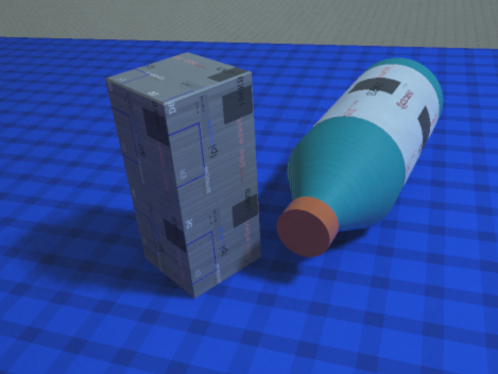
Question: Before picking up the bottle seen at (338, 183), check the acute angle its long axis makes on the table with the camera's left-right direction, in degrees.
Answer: 62

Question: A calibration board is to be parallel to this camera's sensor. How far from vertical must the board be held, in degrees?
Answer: 31

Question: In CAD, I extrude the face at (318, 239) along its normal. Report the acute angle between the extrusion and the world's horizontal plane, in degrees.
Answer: 0

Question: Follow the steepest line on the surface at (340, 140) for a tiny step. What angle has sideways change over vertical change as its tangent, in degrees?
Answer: 60

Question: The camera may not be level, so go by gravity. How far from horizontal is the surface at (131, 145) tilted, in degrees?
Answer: 90

